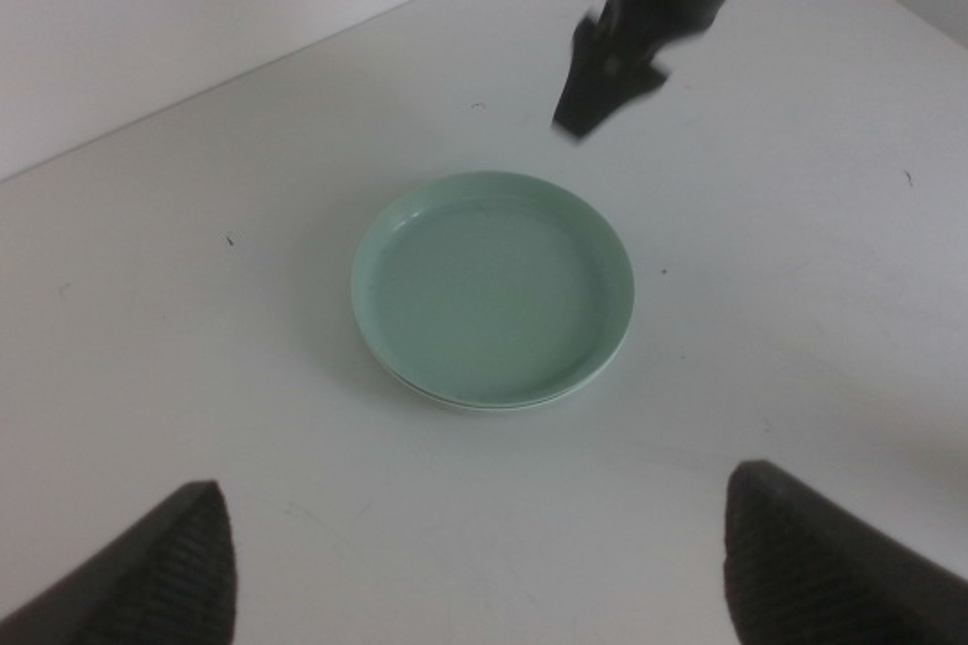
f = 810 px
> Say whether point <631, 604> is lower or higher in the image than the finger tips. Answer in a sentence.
Point <631, 604> is lower in the image.
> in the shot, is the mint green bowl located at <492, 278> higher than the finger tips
Yes.
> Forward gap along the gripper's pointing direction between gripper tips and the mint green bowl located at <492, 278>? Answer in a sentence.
The forward distance from the fingertips along the approach axis to the mint green bowl located at <492, 278> is 0.430 metres.
